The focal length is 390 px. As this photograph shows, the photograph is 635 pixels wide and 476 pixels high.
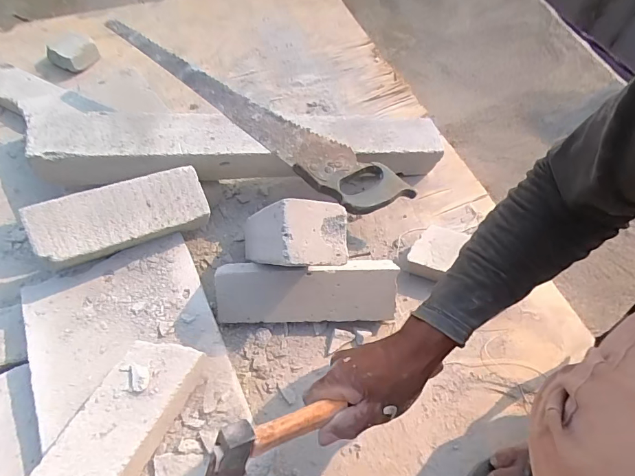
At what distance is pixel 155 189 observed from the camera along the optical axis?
1.639ft

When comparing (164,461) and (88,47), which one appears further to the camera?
(88,47)

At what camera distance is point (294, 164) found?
1.855ft

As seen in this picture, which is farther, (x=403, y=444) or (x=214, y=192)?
(x=214, y=192)

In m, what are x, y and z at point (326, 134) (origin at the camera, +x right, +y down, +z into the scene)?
(0.013, -0.160, 0.611)

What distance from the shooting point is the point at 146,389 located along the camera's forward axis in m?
0.390

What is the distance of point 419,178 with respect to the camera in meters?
0.713

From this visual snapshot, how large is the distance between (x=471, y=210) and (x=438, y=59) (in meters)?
0.490

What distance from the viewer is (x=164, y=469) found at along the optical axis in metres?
0.387

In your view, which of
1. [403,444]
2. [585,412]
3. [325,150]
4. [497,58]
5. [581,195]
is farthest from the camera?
[497,58]

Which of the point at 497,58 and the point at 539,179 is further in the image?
the point at 497,58

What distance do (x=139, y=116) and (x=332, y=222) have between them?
0.334 metres

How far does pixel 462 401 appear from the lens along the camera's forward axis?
514 millimetres

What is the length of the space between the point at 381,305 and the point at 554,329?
0.267 meters

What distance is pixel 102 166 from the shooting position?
1.724 ft

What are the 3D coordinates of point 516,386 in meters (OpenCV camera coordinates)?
(0.265, 0.197, 0.526)

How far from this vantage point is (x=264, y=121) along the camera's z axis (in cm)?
59.6

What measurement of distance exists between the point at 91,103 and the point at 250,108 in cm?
30.0

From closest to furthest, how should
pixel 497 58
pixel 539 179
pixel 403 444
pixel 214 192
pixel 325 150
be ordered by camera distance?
pixel 539 179 < pixel 403 444 < pixel 325 150 < pixel 214 192 < pixel 497 58

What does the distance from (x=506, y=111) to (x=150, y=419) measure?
35.42 inches

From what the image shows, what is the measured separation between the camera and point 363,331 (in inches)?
21.56

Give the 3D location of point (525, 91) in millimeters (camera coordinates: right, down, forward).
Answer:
(490, -346, 932)

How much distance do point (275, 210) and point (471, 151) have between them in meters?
0.532
